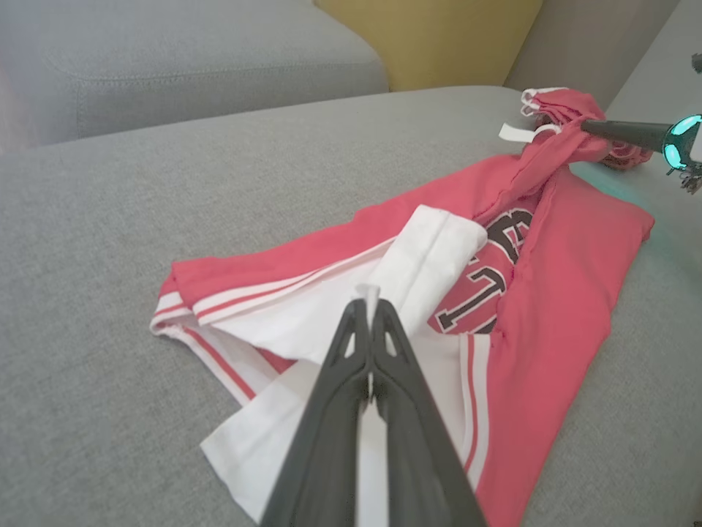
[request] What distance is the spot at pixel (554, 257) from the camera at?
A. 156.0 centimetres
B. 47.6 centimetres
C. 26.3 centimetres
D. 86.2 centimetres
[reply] C. 26.3 centimetres
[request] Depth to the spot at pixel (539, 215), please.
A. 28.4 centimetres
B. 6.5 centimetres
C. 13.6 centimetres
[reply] A. 28.4 centimetres
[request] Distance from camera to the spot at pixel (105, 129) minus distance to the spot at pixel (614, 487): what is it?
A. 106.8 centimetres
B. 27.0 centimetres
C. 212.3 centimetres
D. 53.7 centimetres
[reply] B. 27.0 centimetres
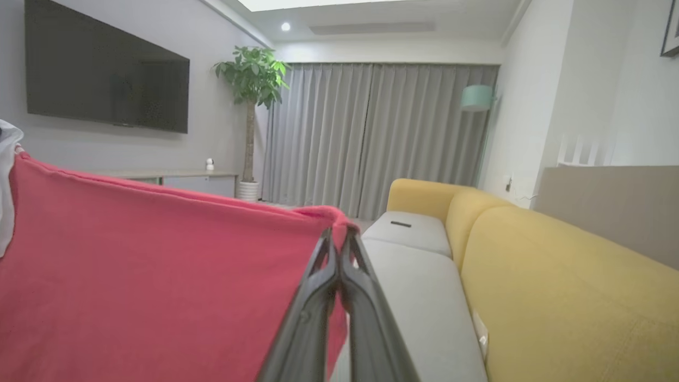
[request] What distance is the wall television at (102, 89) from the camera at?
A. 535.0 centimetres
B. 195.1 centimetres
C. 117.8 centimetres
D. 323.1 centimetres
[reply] B. 195.1 centimetres
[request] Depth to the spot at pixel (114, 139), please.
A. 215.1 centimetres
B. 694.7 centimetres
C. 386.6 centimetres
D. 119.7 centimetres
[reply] A. 215.1 centimetres
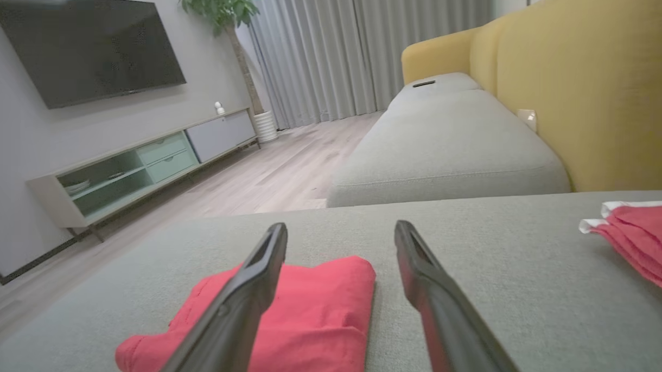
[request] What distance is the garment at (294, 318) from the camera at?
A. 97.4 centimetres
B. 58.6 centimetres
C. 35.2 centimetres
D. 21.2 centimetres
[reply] D. 21.2 centimetres
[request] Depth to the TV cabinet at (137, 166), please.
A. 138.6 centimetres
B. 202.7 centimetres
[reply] B. 202.7 centimetres
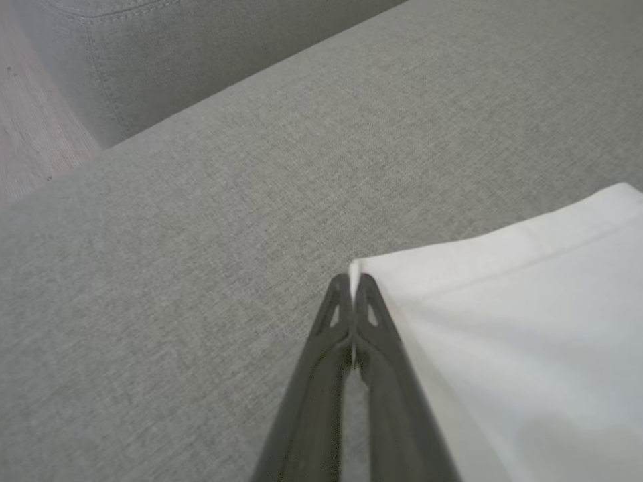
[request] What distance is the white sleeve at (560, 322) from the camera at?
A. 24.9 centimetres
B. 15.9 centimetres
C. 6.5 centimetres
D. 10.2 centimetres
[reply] D. 10.2 centimetres
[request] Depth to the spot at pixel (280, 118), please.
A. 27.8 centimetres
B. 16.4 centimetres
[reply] B. 16.4 centimetres
